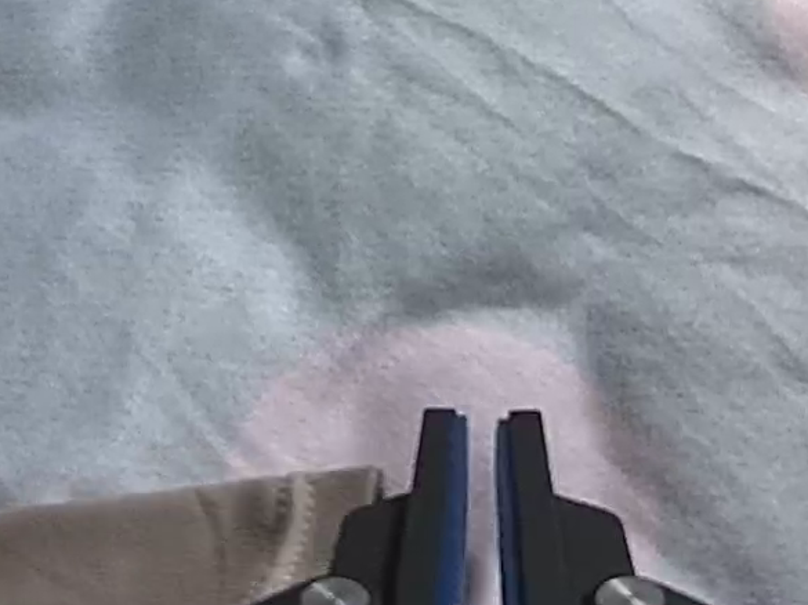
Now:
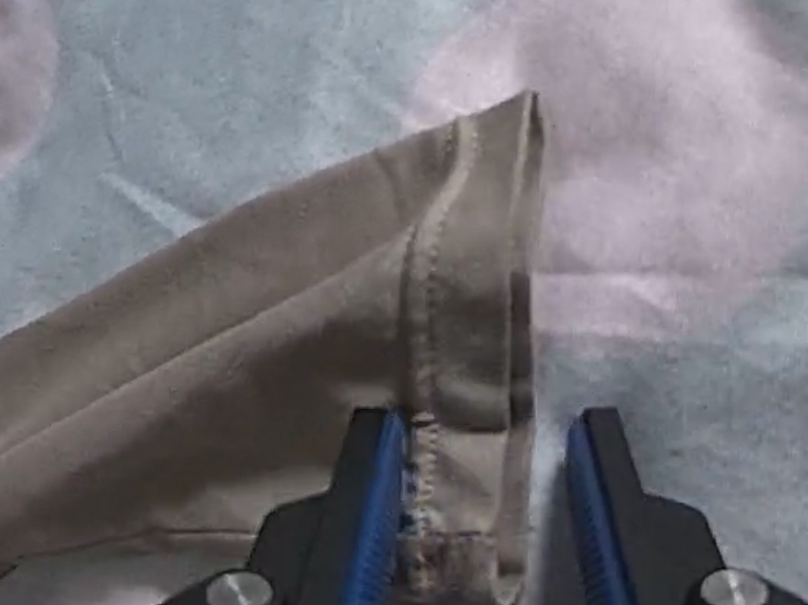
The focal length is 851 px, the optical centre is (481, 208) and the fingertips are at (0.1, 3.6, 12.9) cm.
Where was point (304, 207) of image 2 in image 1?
[115, 532]
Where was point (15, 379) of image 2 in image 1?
out of view
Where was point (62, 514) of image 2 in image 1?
out of view
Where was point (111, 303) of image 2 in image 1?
out of view
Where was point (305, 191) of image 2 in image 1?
[117, 514]
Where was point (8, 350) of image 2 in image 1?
out of view
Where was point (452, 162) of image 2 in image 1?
[282, 528]
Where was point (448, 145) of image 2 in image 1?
[279, 505]
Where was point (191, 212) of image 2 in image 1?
out of view
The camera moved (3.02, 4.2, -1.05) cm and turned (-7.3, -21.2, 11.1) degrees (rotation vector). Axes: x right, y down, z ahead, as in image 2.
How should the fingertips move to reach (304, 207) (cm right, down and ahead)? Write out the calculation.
Same point in image 1: (115, 532)
Lens distortion: too large to triangulate
Depth ≈ 14.3 cm
Right of the camera = (x − centre x) × depth ÷ focal length = (304 − 481) × 14.3 ÷ 851 = -3.0 cm
Down from the camera = (y − centre y) × depth ÷ focal length = (207 − 208) × 14.3 ÷ 851 = 0.0 cm
Offset = (right, down, depth) − fingertips = (-3.0, 0.0, 14.3) − (0.1, 3.6, 12.9) = (-3.1, -3.6, 1.4) cm
Is that point where the fingertips would close? no
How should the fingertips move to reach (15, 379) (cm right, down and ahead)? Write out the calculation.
Same point in image 1: out of view, so can't triangulate
Depth ≈ 16.1 cm
Right of the camera ≈ -10.1 cm
Down from the camera ≈ 3.7 cm
Offset = (right, down, depth) − fingertips = (-10.1, 3.7, 16.1) − (0.1, 3.6, 12.9) = (-10.2, 0.1, 3.2) cm
Is that point where the fingertips would close? no
